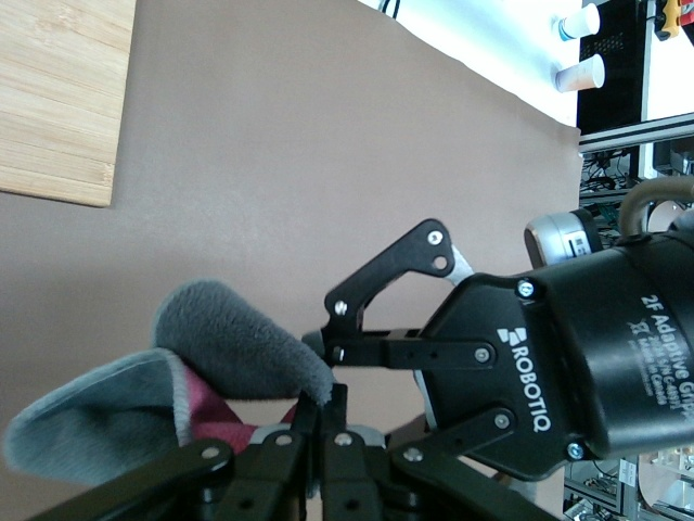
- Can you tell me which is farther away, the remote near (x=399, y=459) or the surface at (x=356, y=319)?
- not in this picture
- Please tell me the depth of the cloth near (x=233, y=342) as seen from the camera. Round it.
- 0.16 metres
